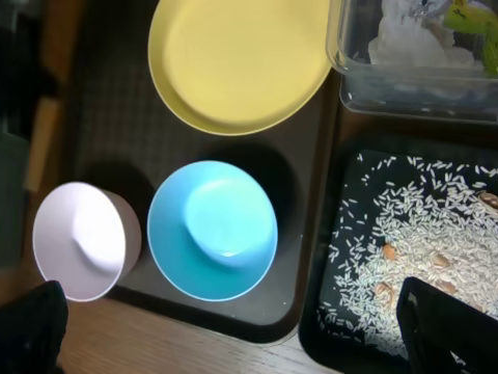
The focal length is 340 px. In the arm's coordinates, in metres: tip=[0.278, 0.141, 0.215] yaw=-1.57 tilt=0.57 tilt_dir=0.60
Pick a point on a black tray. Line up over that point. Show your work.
Black tray: at (130, 141)
Where the gripper would land: (309, 233)
Offset right in the image ≈ -0.193 m
Offset up in the image ≈ 0.091 m
Image right, in the arm's axes = (cos(yaw), sin(yaw)) = (cos(-1.57), sin(-1.57)) = (0.001, -1.000)
Image up, in the arm's axes = (-sin(yaw), cos(yaw)) = (1.000, 0.001)
Move = offset right * image right + offset up * image up = -0.193 * (0.001, -1.000) + 0.091 * (1.000, 0.001) = (0.091, 0.193) m
Target = tip + move = (0.278, 0.141) + (0.091, 0.193) = (0.369, 0.334) m
Length of the move = sqrt(0.091^2 + 0.193^2) = 0.213 m
Lined up to begin with (within 0.02 m)? 0.213 >= 0.02, so no
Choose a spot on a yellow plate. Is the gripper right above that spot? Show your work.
Yellow plate: at (241, 65)
Where the gripper would land: (309, 233)
Offset right in the image ≈ -0.065 m
Offset up in the image ≈ 0.158 m
Image right, in the arm's axes = (cos(yaw), sin(yaw)) = (cos(-1.57), sin(-1.57)) = (0.001, -1.000)
Image up, in the arm's axes = (-sin(yaw), cos(yaw)) = (1.000, 0.001)
Move = offset right * image right + offset up * image up = -0.065 * (0.001, -1.000) + 0.158 * (1.000, 0.001) = (0.158, 0.065) m
Target = tip + move = (0.278, 0.141) + (0.158, 0.065) = (0.436, 0.206) m
Length of the move = sqrt(0.158^2 + 0.065^2) = 0.171 m
Lined up (within 0.02 m)? 0.171 >= 0.02, so no
